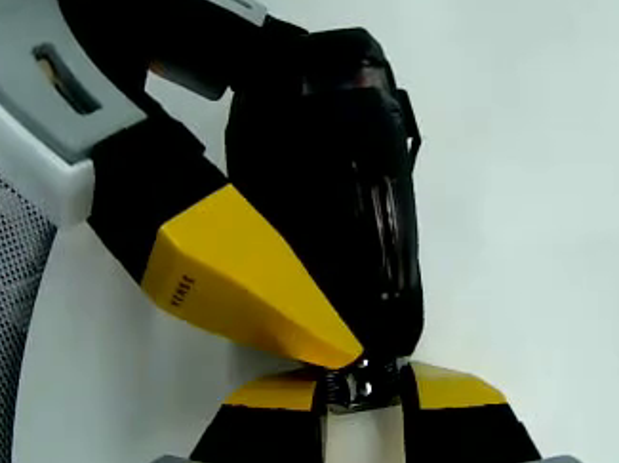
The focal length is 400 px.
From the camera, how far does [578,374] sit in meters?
0.109

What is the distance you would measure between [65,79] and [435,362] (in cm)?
13.4

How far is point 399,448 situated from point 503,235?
89 mm

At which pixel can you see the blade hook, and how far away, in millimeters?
(349,378), 116 millimeters

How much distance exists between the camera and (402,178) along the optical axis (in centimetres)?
8.8

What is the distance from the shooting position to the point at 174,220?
2.80 inches

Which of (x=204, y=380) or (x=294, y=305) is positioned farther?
(x=204, y=380)

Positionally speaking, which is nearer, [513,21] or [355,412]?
[355,412]

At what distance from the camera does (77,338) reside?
161mm

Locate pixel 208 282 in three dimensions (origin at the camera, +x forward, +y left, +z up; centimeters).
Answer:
(7.3, 1.9, -1.0)

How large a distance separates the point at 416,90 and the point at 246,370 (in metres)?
0.161

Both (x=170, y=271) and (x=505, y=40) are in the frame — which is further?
(x=505, y=40)

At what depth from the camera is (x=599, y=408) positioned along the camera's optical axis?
0.330ft

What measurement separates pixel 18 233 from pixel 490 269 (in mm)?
253

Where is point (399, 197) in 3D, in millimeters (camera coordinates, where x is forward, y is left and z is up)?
(88, -20, 7)

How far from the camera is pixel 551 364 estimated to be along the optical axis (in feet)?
0.376

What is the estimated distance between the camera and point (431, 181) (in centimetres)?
16.7

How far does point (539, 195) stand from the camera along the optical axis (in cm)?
15.0
